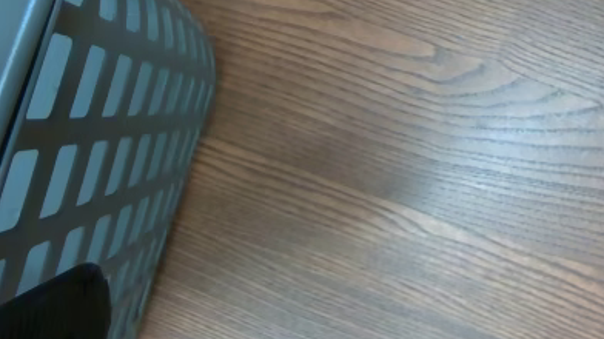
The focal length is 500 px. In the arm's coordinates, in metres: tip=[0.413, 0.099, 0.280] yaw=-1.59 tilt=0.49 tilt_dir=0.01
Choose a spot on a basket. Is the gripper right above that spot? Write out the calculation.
Basket: pixel (19, 133)
Spot straight below the gripper: (370, 175)
Gap right in the image ~ -0.101 m
Gap up in the image ~ 0.030 m
Image right, in the arm's axes = (cos(yaw), sin(yaw)) = (cos(-1.59), sin(-1.59)) = (-0.019, -1.000)
Image up, in the arm's axes = (-sin(yaw), cos(yaw)) = (1.000, -0.019)
Move = gap right * image right + gap up * image up = -0.101 * (-0.019, -1.000) + 0.030 * (1.000, -0.019) = (0.032, 0.100) m
Target = tip + move = (0.413, 0.099) + (0.032, 0.100) = (0.445, 0.199) m
Distance to move = sqrt(0.032**2 + 0.100**2) = 0.105 m
Lined up (within 0.02 m)? 0.105 >= 0.02, so no
